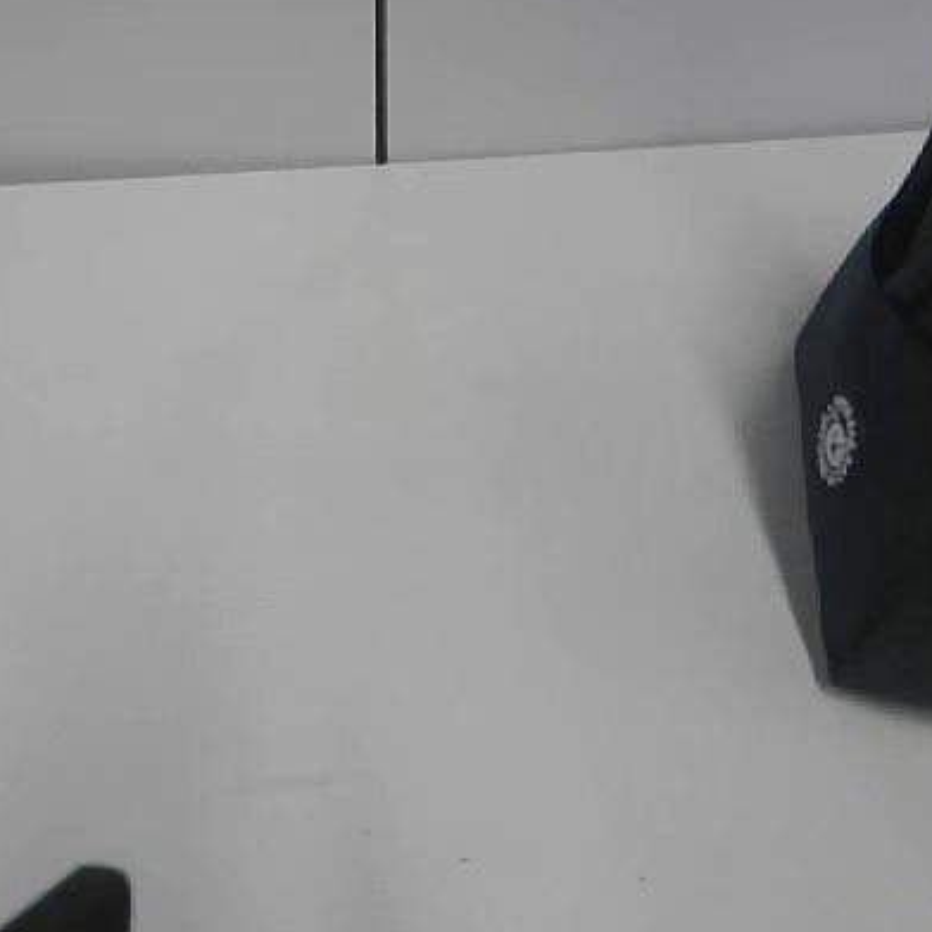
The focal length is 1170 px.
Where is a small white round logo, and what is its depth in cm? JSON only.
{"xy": [838, 424], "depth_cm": 44.3}
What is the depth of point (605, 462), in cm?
50.4
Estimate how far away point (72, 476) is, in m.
0.497
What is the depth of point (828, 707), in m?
0.417
